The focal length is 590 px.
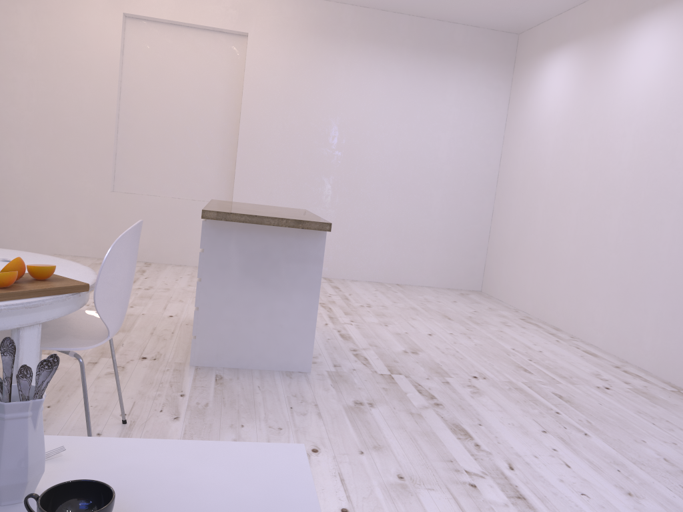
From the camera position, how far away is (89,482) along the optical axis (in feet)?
2.27

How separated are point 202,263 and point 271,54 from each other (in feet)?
12.3

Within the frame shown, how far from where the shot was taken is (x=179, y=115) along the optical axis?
245 inches

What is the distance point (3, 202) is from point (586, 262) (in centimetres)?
555

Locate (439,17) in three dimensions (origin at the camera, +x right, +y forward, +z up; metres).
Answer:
(1.04, 6.31, 2.55)

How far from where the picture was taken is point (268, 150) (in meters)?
6.29

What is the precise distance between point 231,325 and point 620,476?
195 cm

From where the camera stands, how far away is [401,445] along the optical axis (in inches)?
97.2

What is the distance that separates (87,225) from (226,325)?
11.9ft

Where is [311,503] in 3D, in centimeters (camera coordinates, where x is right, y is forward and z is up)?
(-4, 79, -33)

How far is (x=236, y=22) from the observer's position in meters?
6.06

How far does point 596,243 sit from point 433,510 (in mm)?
3505

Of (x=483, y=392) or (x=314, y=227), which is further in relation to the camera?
(x=483, y=392)

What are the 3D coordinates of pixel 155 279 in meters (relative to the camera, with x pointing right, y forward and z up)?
(-1.69, 5.39, -0.21)

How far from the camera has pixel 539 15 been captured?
588 centimetres

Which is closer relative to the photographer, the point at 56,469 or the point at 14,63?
the point at 56,469

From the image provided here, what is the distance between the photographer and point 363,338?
4145mm

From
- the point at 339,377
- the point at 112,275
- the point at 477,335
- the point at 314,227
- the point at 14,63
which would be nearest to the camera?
the point at 112,275

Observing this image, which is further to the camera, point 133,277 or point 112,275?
point 133,277

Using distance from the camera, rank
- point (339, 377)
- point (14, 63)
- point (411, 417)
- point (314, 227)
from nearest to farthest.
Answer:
point (411, 417) < point (314, 227) < point (339, 377) < point (14, 63)

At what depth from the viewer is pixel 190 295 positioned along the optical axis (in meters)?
4.89

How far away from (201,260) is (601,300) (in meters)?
3.26

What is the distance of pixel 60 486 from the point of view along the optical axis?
2.22 feet
